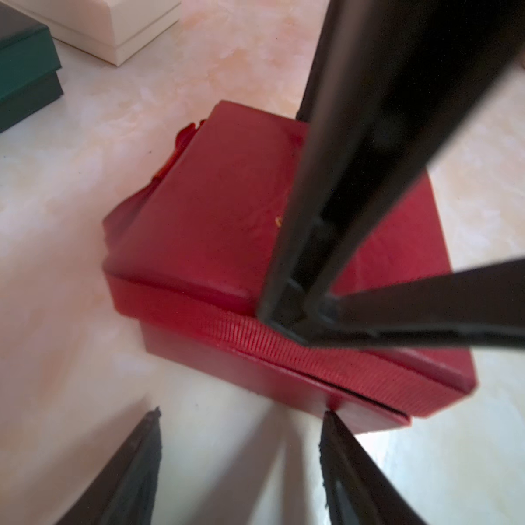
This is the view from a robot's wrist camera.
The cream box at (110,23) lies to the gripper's left.
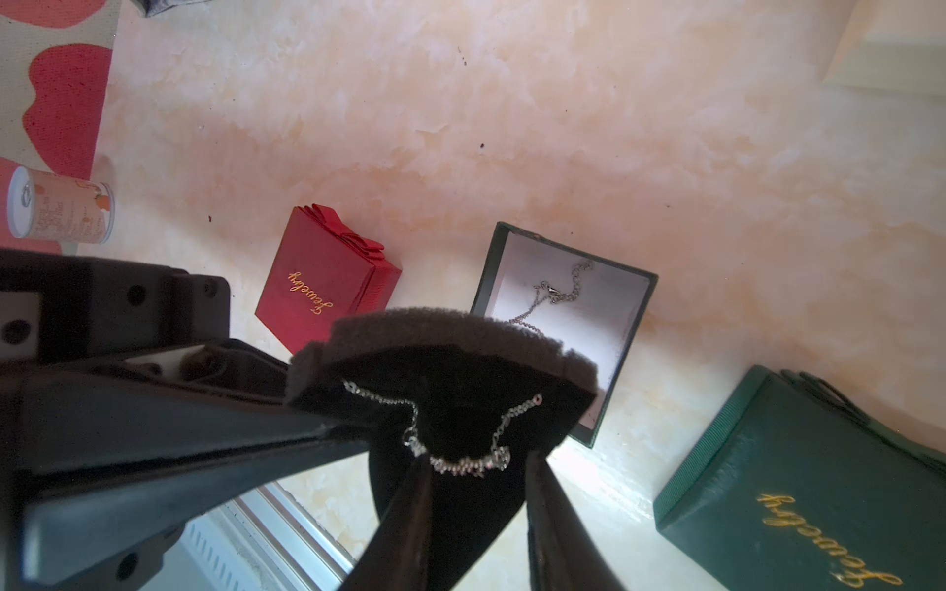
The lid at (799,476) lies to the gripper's right.
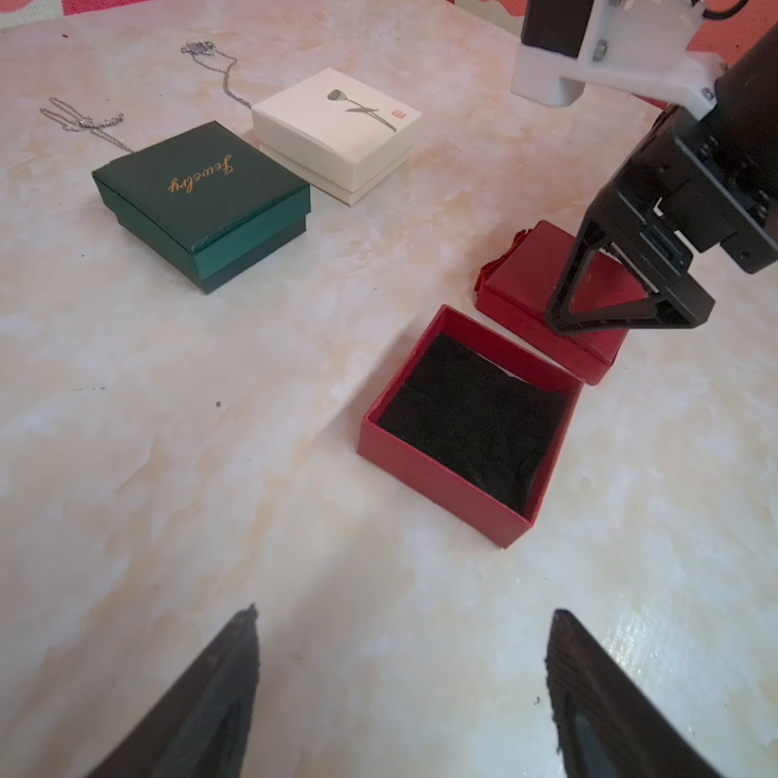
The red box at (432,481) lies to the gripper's right.
